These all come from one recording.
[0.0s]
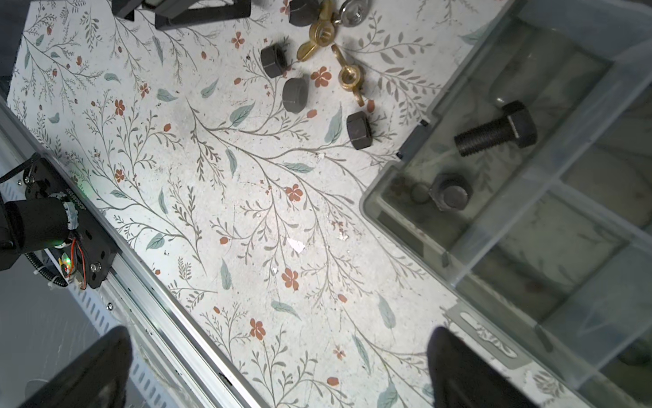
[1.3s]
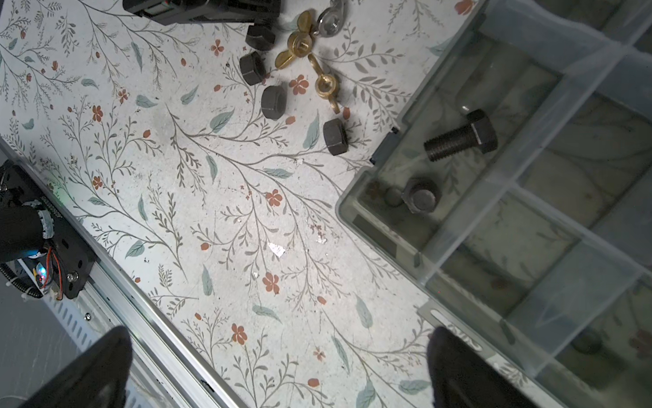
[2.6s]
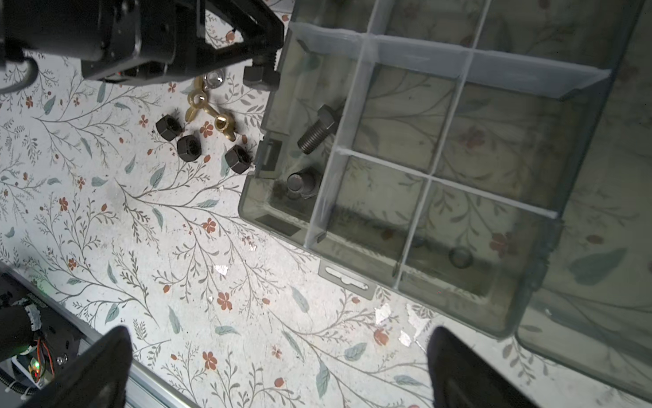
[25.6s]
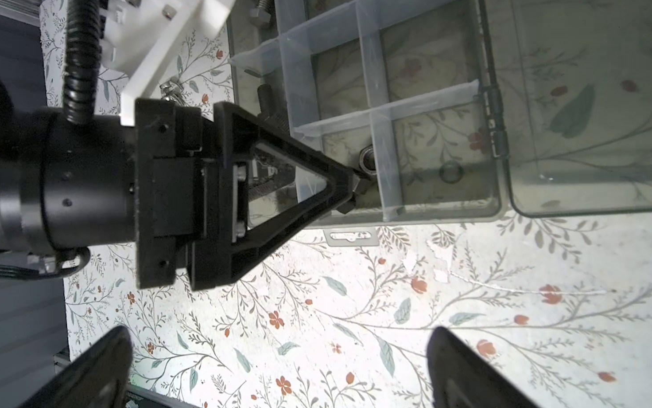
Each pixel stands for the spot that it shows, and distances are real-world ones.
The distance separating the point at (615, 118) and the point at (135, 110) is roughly 26 cm.
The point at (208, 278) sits 11 cm from the camera.
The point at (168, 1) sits 12 cm from the camera.
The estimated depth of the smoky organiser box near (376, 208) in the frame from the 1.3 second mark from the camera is 25 cm.
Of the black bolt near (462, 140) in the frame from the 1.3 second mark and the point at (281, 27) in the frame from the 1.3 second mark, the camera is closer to the black bolt near (462, 140) in the frame from the 1.3 second mark.
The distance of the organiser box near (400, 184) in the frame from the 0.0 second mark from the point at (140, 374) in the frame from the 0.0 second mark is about 37 cm.
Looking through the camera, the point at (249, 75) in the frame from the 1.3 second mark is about 24 cm away.
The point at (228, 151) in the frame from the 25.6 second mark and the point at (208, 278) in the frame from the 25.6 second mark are 5 cm apart.
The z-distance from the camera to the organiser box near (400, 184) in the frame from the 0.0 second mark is 24 cm.
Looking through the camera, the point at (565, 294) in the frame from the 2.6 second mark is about 24 cm away.
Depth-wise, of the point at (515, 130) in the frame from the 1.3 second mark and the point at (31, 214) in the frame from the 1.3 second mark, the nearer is the point at (515, 130) in the frame from the 1.3 second mark.
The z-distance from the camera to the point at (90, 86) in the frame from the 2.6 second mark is 34 cm.
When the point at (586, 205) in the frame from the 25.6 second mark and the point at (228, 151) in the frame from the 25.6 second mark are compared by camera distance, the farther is the point at (586, 205) in the frame from the 25.6 second mark.
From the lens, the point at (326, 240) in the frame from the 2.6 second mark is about 25 cm away.
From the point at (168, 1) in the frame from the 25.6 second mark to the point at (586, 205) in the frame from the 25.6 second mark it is 27 cm.
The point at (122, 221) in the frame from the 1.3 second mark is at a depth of 32 cm.
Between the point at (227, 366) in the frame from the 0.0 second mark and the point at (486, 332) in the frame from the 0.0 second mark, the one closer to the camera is the point at (486, 332) in the frame from the 0.0 second mark.
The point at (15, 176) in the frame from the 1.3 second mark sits 35 cm from the camera.
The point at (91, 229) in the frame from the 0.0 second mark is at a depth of 35 cm.
